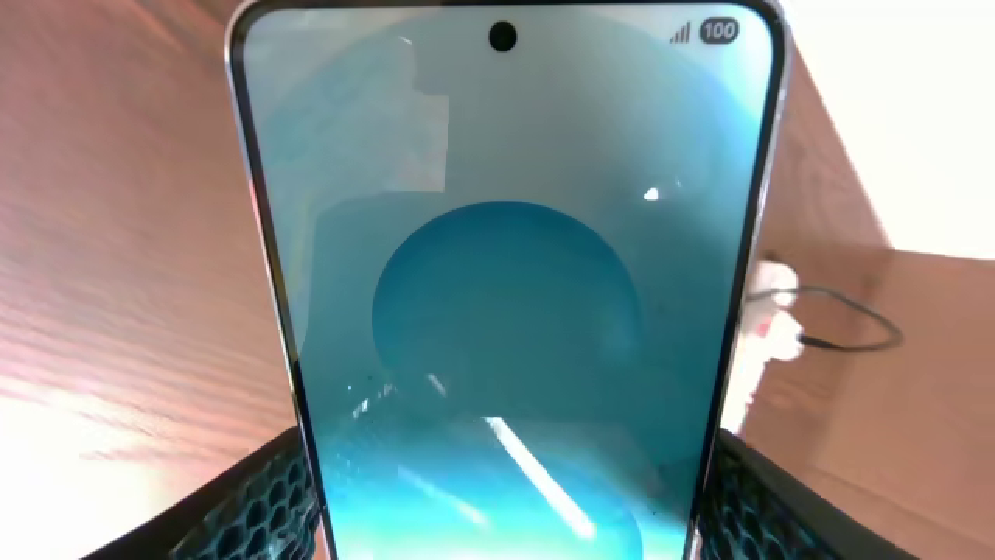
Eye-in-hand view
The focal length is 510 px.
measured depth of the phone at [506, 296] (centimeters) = 7.4
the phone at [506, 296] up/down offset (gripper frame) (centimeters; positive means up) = 3.8
